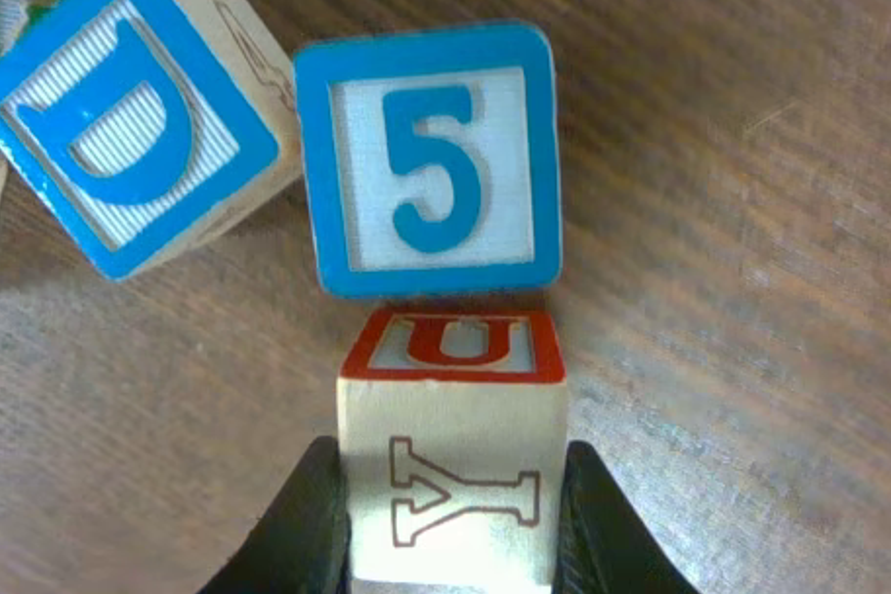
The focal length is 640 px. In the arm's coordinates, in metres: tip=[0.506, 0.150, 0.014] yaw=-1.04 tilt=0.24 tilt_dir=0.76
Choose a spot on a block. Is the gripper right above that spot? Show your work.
Block: pixel (450, 399)
Spot straight below the gripper: (450, 474)
Gap right in the image ≈ 0.000 m
Gap up in the image ≈ 0.018 m
Image right, in the arm's axes = (cos(yaw), sin(yaw)) = (cos(-1.04), sin(-1.04)) = (0.506, -0.862)
Image up, in the arm's axes = (-sin(yaw), cos(yaw)) = (0.862, 0.506)
Move = gap right × image right + gap up × image up = 0.000 × (0.506, -0.862) + 0.018 × (0.862, 0.506) = (0.016, 0.009) m
New position = tip + move = (0.506, 0.150) + (0.016, 0.009) = (0.522, 0.159) m
Distance to move = √(0.016² + 0.009²) = 0.018 m
Lined up (within 0.02 m)? 0.018 < 0.02, so yes
